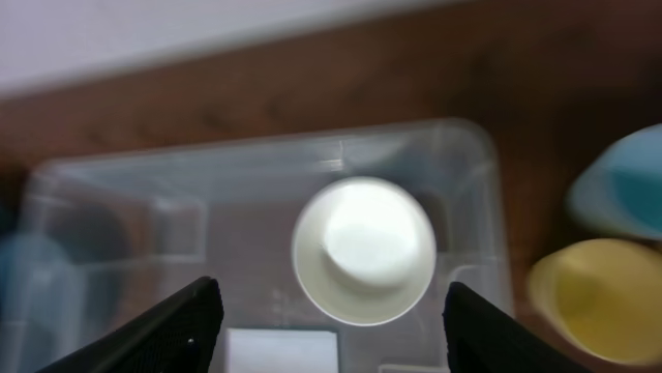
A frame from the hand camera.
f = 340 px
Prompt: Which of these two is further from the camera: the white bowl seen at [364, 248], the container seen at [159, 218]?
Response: The container.

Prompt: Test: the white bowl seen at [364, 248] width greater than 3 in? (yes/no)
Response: Yes.

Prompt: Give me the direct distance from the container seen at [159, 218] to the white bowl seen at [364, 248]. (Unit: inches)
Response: 11.2 in.

